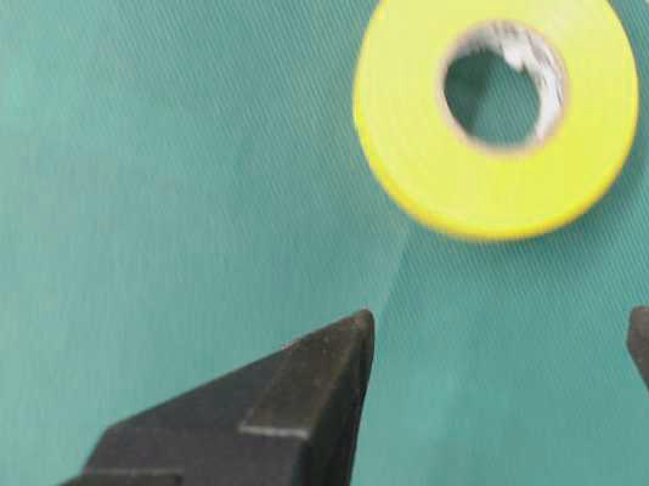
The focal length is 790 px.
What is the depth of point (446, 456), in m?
0.220
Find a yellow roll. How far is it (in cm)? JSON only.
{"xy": [470, 188], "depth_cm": 20.4}
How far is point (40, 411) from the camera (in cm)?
20.6
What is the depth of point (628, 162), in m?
0.230
